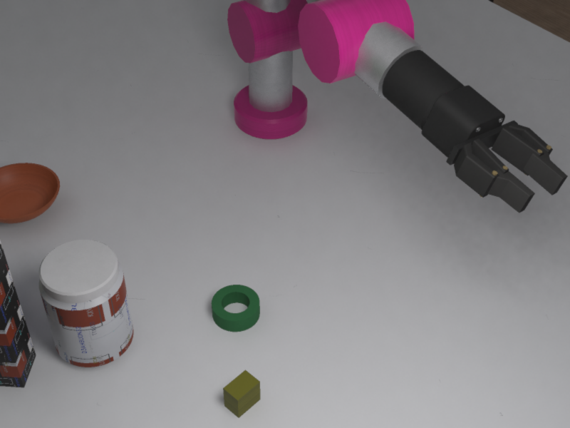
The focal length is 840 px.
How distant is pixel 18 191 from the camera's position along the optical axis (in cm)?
111.1

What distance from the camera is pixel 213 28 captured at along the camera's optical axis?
56.39 inches

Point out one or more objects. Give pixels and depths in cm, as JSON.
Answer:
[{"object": "jar", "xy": [86, 302], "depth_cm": 83.7}, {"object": "bowl", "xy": [26, 191], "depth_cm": 111.1}, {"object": "block", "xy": [241, 394], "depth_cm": 84.3}]

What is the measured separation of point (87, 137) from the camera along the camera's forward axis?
1.205 m

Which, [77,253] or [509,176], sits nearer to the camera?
[509,176]

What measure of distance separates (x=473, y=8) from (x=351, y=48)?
2.478 ft

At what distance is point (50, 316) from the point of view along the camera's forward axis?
2.823 feet

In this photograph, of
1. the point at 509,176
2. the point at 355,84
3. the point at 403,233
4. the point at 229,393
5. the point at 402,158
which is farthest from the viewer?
the point at 355,84

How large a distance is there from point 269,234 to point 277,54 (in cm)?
25.2

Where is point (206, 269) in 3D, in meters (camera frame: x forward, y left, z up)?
(1.014, 0.094, -0.067)

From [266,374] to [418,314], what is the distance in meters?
0.194

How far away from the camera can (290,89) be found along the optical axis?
3.906 ft

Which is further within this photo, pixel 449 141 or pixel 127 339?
pixel 127 339

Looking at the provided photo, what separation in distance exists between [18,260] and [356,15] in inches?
20.11

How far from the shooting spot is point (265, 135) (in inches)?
47.04

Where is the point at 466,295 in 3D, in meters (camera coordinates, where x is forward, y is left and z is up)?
(0.985, -0.213, -0.096)

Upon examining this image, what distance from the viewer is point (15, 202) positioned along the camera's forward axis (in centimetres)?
109.4

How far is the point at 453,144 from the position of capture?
2.529ft
